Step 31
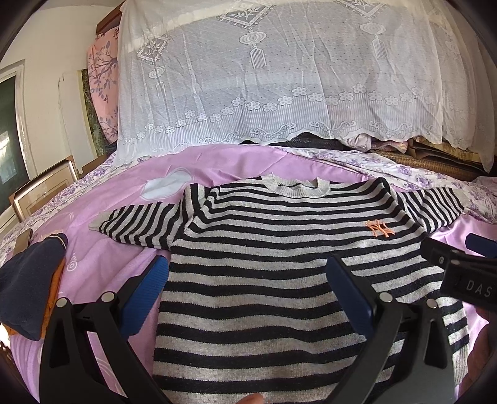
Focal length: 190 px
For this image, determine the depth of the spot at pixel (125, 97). around 687 mm
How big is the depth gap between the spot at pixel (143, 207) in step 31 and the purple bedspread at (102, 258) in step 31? around 123 mm
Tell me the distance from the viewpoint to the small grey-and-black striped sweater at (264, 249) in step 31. around 257 mm
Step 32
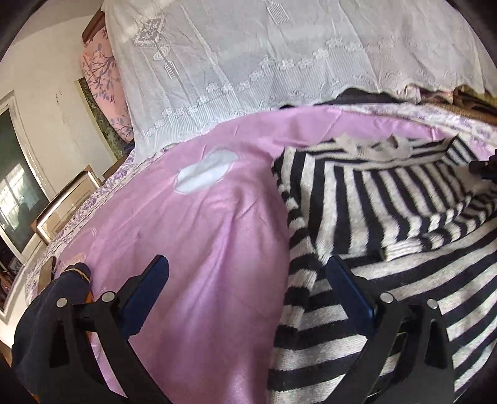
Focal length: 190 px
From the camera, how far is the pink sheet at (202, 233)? around 240 mm
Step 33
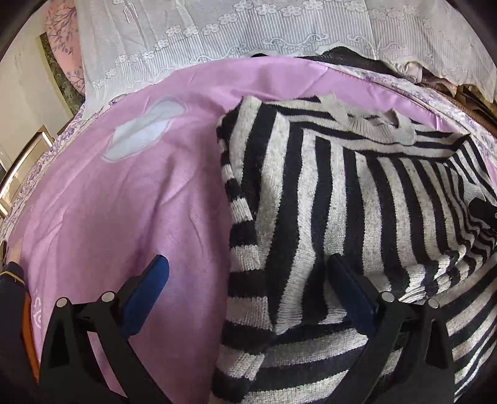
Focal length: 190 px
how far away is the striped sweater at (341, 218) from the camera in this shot around 110 mm
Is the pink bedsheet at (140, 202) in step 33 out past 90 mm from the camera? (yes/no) yes
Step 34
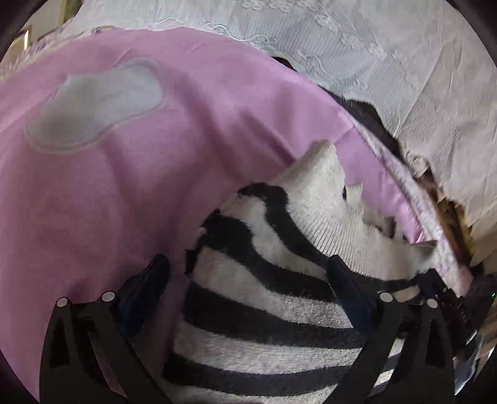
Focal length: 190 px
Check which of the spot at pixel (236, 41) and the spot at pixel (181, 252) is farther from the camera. the spot at pixel (236, 41)
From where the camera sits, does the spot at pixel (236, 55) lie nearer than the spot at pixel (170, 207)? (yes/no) no
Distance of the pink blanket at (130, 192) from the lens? around 95 mm
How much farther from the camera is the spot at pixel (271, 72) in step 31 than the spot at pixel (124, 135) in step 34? 440 mm
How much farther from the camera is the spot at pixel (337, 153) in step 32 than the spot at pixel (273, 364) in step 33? 204 mm
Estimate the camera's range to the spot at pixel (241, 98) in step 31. around 629 mm
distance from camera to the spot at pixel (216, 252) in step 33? around 113 mm
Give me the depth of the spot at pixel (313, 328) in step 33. around 77 mm
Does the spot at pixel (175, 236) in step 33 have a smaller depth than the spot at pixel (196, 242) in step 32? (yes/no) yes
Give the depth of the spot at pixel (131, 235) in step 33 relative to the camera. around 129 mm
